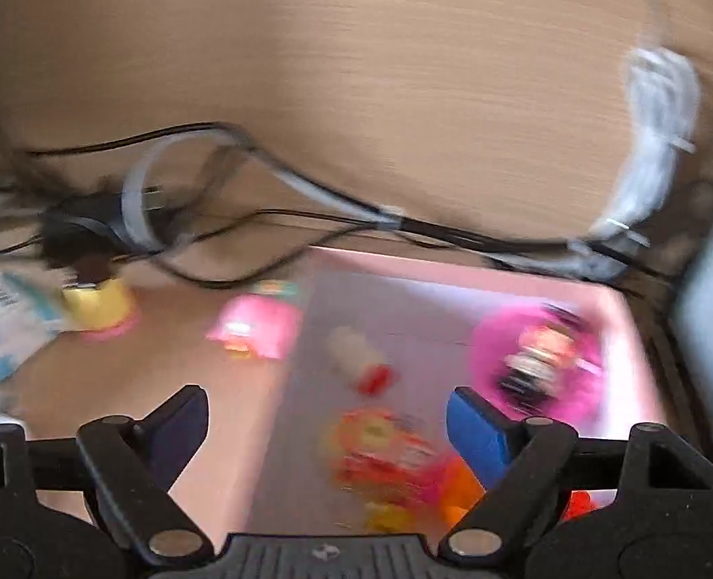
Camera-to-spot at [199, 488] range in inches? Reply in plain English.
Estimated at 9.6 inches.
Estimate the true distance between the spot at [680, 188] and the spot at [292, 317]. In inches, please. Reply in plain English.
12.1 inches
What's the camera's distance to the spot at [395, 332] in inches? Reply in plain English.
Roughly 12.7 inches from the viewpoint.
From the camera, how far is the spot at [292, 317] in inches? Reply in plain English.
Maybe 10.0 inches.
